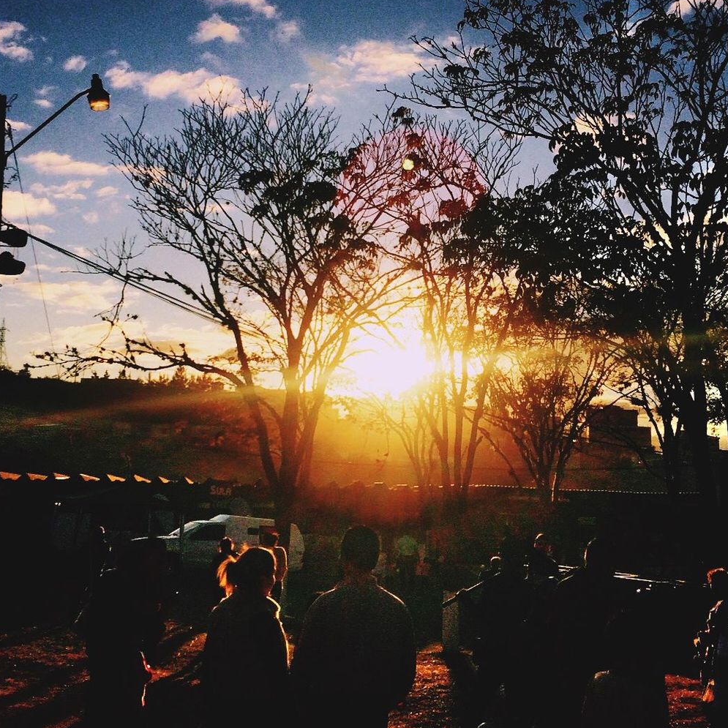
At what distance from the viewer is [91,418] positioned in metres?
46.6

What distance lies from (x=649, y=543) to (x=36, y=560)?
23.3 metres

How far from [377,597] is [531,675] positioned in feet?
8.33

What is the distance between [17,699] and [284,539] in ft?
33.3

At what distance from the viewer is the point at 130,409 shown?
156 feet

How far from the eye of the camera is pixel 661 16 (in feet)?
39.7

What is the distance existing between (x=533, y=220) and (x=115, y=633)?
1118cm

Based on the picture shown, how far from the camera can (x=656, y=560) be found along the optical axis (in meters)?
29.3

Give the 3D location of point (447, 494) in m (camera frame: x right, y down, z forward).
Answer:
(2.63, 4.11, 22.24)

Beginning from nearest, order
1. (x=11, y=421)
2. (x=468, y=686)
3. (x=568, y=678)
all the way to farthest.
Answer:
(x=568, y=678) → (x=468, y=686) → (x=11, y=421)

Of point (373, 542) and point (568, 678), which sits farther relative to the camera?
point (568, 678)

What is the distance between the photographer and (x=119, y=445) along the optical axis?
4559cm

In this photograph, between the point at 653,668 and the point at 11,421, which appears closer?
the point at 653,668

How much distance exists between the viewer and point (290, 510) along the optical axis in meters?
19.0

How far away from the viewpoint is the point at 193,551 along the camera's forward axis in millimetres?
24086

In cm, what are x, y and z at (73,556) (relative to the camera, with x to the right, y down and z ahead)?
(-995, 661, 2448)

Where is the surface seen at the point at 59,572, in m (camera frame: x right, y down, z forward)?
(-9.93, 6.82, 23.31)

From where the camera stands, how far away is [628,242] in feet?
43.4

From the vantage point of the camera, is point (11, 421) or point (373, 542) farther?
point (11, 421)

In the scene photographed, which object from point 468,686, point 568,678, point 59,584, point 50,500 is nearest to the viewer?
point 568,678

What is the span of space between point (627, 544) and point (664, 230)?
61.1 feet

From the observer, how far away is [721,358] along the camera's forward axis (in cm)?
1398

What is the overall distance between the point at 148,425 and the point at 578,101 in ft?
129
